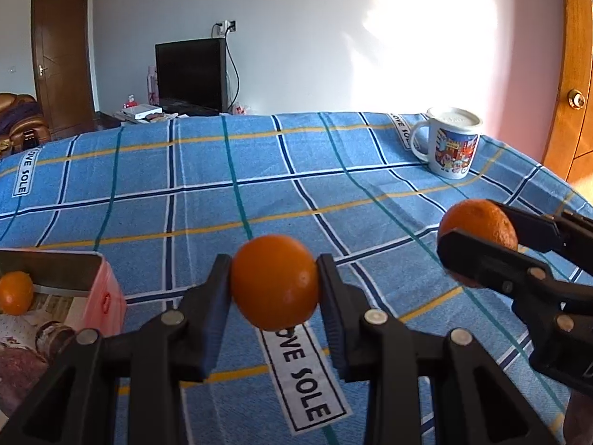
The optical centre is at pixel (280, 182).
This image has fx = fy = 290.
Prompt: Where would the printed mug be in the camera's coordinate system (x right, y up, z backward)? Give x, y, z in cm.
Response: [26.2, 8.7, -35.6]

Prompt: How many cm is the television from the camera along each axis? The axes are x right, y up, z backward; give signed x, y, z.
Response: [-51.6, 74.9, -165.2]

